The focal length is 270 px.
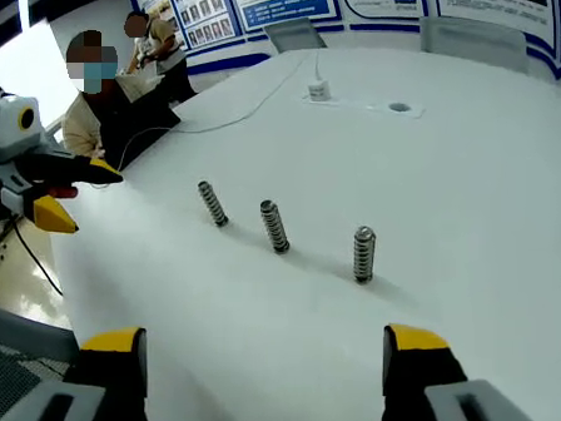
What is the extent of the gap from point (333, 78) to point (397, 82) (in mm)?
170

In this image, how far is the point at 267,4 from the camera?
2.018 m

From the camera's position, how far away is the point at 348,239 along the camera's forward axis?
246 mm

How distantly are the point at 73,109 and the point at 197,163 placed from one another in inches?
27.16

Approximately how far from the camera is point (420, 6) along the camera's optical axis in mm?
1291

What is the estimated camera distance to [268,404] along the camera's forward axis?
0.495 feet

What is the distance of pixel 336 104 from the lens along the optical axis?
0.485 meters

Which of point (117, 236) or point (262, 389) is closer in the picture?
point (262, 389)

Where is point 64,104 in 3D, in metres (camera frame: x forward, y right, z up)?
(2.837, -3.339, 1.653)

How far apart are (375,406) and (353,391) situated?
0.020 m

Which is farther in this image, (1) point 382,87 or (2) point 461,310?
(1) point 382,87

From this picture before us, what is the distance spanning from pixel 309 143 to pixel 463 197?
23.5 cm

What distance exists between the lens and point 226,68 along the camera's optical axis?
118.03 inches

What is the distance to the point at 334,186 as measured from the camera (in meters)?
0.307

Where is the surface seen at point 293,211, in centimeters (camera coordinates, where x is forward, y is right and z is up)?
(29.2, 1.5, -0.1)

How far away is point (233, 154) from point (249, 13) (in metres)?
2.670

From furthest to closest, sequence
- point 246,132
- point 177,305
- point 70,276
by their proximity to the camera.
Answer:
point 246,132 → point 70,276 → point 177,305

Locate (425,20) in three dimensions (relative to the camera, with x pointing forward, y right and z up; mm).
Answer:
(663, 536, 678)

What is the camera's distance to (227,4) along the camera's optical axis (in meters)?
2.232

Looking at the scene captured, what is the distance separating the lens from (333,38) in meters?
1.948

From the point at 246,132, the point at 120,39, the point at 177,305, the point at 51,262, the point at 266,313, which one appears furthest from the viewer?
the point at 120,39

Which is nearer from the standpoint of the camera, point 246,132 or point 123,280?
point 123,280

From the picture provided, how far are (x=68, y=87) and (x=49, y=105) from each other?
0.426 m
